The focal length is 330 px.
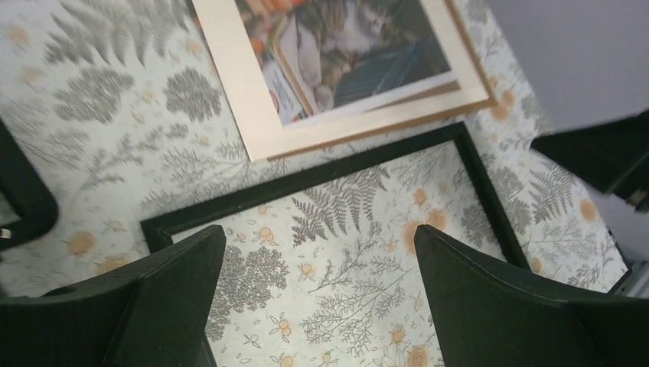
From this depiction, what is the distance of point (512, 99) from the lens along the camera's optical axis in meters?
0.557

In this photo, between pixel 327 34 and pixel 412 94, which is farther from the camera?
pixel 412 94

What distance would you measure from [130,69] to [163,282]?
0.327 metres

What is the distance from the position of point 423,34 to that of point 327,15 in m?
0.164

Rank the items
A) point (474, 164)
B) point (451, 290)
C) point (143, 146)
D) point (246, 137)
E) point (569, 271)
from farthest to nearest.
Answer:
point (569, 271) → point (474, 164) → point (246, 137) → point (143, 146) → point (451, 290)

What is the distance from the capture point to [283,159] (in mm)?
377

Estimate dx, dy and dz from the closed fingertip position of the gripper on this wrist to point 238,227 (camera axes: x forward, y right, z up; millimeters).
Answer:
(190, -88, -23)

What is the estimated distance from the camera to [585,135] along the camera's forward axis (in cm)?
27.6

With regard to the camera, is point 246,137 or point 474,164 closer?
point 246,137

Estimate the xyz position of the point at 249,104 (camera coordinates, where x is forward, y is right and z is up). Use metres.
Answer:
(0.376, -0.087, 0.095)

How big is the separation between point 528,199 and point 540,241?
65 mm

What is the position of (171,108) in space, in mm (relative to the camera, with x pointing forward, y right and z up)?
(344, -162, 83)

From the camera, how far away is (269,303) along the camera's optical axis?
334 millimetres

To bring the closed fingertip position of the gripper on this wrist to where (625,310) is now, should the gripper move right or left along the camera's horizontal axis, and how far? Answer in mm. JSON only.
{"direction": "right", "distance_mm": 45}

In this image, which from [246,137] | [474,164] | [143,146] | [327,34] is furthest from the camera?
[474,164]

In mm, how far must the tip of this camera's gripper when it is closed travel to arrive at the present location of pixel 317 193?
233

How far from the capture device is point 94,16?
0.336 meters

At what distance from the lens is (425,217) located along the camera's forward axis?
431 mm

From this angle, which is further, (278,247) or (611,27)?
(611,27)

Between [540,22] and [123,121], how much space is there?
2.230 feet

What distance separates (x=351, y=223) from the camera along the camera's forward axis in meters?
0.389

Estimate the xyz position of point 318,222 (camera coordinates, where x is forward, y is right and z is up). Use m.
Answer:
(0.373, -0.008, -0.040)

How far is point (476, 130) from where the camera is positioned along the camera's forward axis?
1.661ft

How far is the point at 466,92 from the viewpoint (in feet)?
1.692

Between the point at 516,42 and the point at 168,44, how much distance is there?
0.601 m

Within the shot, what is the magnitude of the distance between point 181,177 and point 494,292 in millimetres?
315

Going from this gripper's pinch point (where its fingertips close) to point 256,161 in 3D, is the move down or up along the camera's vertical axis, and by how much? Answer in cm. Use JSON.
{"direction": "up", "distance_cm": 4.7}
